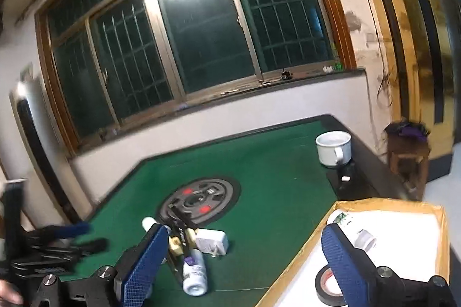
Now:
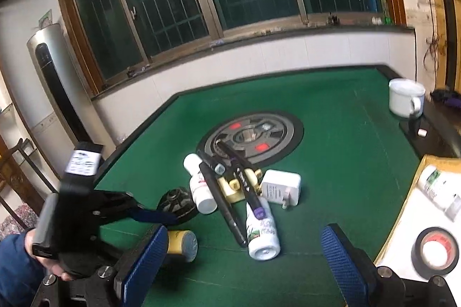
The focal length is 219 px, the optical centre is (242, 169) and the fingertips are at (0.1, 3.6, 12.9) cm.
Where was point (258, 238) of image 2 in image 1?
[188, 278]
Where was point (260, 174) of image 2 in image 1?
[197, 232]
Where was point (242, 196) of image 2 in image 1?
[182, 250]
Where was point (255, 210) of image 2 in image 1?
[186, 259]
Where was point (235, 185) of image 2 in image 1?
[176, 241]
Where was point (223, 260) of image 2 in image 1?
[169, 297]
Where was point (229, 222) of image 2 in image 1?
[172, 269]
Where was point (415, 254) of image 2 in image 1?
[315, 287]
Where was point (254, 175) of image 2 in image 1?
[193, 233]
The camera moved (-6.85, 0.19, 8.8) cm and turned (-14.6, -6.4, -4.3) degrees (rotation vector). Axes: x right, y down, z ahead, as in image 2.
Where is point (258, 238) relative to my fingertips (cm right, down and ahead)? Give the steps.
Same point in image 1: (188, 278)
Lens distortion: too large to triangulate
Depth ≈ 22.4 cm
Right of the camera ≈ 1.7 cm
Down from the camera ≈ 7.4 cm
Offset = (right, down, depth) - fingertips = (1.7, 7.4, 22.4) - (0.1, 3.6, 12.9) = (1.6, 3.8, 9.5) cm
Between the fingers? no
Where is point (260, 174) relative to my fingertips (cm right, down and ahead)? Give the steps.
Same point in image 1: (197, 232)
Lens distortion: small
Corrected for the turn = (197, 232) rotated by (14.6, 6.4, 4.3) degrees = (221, 172)
Parallax in x = 221 - 260 = -39 px
Pixels from centre = 221 - 242 = -21 px
Depth = (focal length × move right - pixels from centre × move ahead) / parallax = (219 × (-6.85) - (-21) × 8.8) / (-39) = (-1500.15 - (-184.8)) / (-39) = -1315.35 / (-39) = 33.7 cm
Right of the camera ≈ 2.9 cm
Down from the camera ≈ 0.9 cm
Offset = (right, down, depth) - fingertips = (2.9, 0.9, 33.7) - (0.1, 3.6, 12.9) = (2.8, -2.7, 20.8) cm
Between the fingers? no
